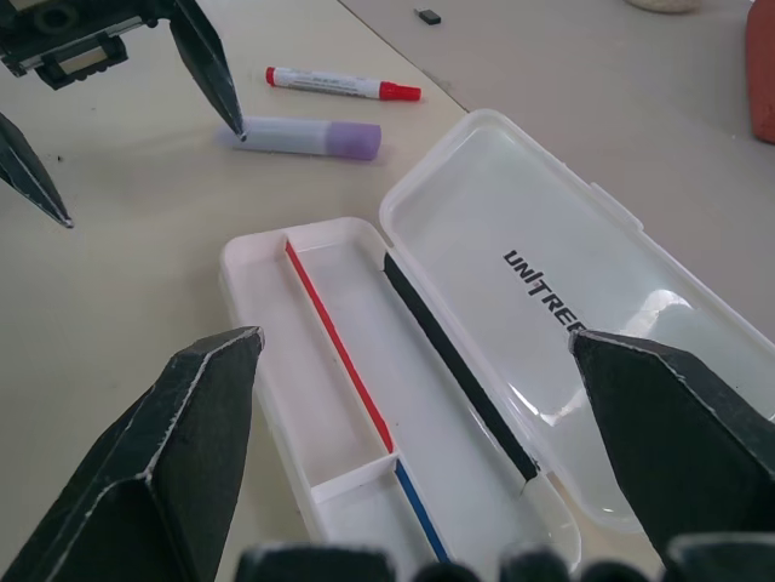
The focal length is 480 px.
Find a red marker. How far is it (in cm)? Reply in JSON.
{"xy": [343, 85], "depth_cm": 37.3}
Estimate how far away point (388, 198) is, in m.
0.26
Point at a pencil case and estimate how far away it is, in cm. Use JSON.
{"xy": [399, 364], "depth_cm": 22.4}
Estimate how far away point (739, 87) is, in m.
0.40
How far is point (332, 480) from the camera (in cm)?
18.6
